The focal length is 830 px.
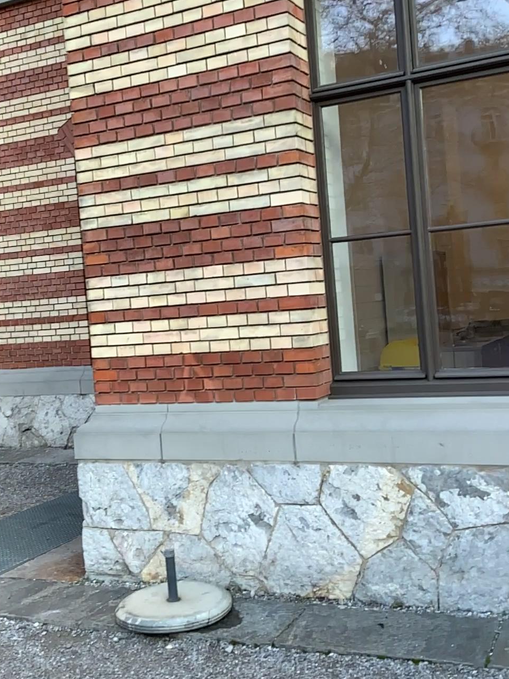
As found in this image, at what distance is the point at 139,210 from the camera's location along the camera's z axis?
4850 millimetres

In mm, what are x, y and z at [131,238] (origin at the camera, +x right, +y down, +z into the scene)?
(-724, -596, 4893)

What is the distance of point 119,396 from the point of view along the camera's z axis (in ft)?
16.4

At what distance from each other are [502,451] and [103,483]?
2323 millimetres

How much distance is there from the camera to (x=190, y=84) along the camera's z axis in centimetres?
462

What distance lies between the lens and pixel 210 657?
3.80 m

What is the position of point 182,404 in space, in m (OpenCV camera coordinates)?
(-0.41, 0.37, 4.81)

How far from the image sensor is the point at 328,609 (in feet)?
13.8

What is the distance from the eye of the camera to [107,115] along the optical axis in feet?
16.2

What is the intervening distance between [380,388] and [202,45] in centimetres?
212

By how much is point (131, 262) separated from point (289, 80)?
1.40 m

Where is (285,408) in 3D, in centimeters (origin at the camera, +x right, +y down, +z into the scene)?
(17, 37, 450)

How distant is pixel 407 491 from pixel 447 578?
17.7 inches

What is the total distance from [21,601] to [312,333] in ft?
7.18

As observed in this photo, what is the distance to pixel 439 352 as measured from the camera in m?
4.58

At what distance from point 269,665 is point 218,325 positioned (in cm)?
182

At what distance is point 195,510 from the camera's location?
4728mm

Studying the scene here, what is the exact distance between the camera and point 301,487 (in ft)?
14.5
